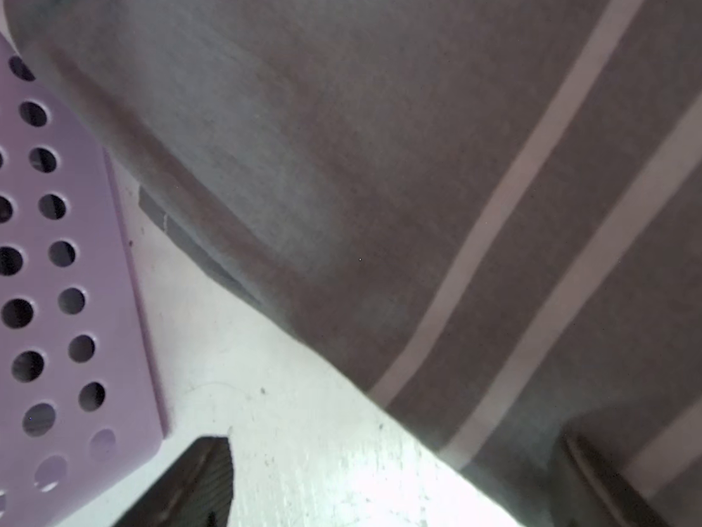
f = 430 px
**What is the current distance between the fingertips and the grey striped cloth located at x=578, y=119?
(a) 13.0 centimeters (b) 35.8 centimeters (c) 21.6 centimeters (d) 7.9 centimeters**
d

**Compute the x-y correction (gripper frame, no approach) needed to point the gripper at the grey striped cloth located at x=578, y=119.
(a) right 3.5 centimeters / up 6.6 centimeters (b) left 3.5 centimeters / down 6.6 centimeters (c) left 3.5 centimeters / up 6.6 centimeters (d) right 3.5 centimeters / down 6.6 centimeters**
a

